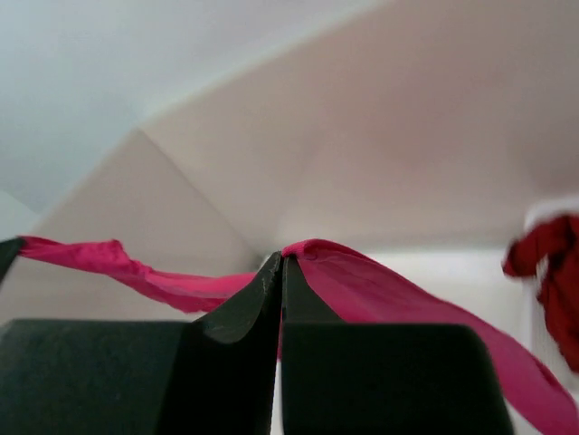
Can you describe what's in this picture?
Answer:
Two dark gripper fingers are holding up a stretched bright pink cloth in front of pale surfaces, with a bunched dark red fabric at the right edge.
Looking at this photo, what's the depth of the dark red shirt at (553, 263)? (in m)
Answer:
roughly 0.538 m
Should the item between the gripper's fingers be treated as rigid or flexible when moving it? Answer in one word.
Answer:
Flexible
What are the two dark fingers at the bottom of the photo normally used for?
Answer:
They are used to grasp and hold things.
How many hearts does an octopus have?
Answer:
Three hearts
